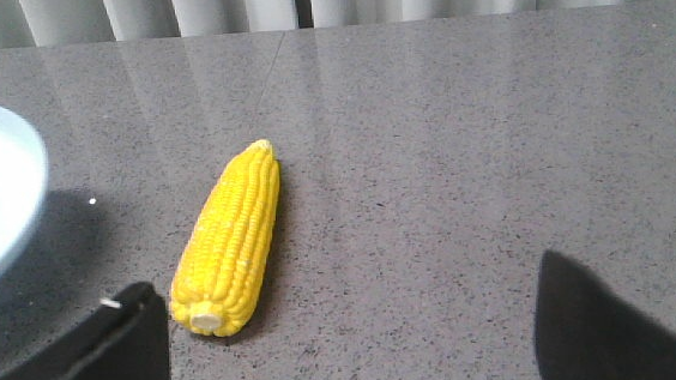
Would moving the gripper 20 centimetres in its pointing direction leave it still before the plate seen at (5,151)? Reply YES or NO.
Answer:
YES
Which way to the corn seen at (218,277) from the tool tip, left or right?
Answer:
Left
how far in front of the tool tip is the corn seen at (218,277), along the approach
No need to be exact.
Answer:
Approx. 19 centimetres
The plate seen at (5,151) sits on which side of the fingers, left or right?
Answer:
Left
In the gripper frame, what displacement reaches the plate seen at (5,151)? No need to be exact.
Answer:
Left 25 centimetres; down 7 centimetres; forward 30 centimetres
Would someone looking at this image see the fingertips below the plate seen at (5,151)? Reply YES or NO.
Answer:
YES
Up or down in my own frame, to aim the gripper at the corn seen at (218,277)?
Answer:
Down
